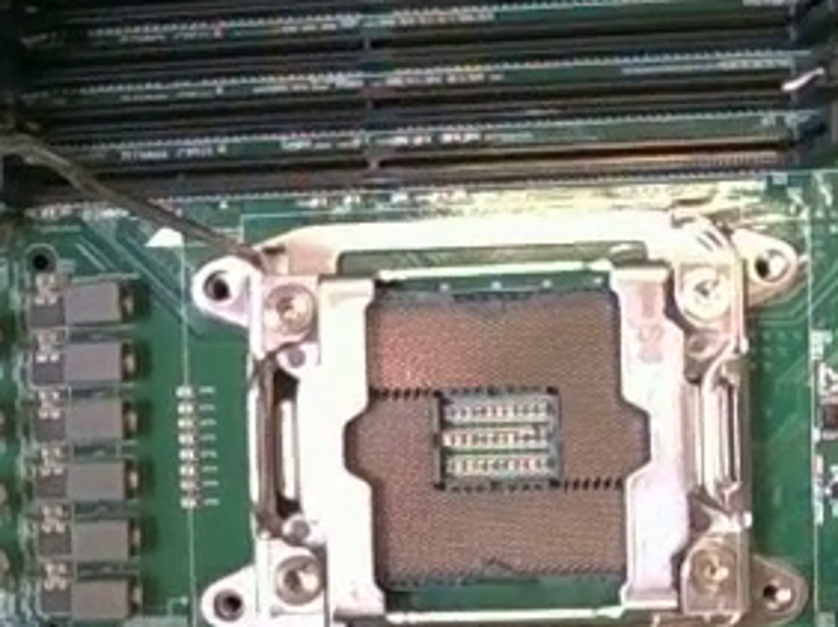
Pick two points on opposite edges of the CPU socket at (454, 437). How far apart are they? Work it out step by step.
Real size ≈ 8.3 cm
Edge pixels: (250, 441), (743, 432)
Apparent size = √((743 - 250)² + (441 - 432)²) = 493 px
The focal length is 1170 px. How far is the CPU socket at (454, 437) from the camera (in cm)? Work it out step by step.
Distance from the camera = focal length · real size / apparent size = 1170 · 8.3 / 493 = 19.7 cm
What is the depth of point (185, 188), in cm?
20.6
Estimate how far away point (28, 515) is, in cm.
21.1
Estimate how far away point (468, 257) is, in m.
0.202
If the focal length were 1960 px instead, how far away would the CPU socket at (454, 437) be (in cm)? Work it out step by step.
Distance from the camera = focal length · real size / apparent size = 1960 · 8.3 / 493 = 33.0 cm
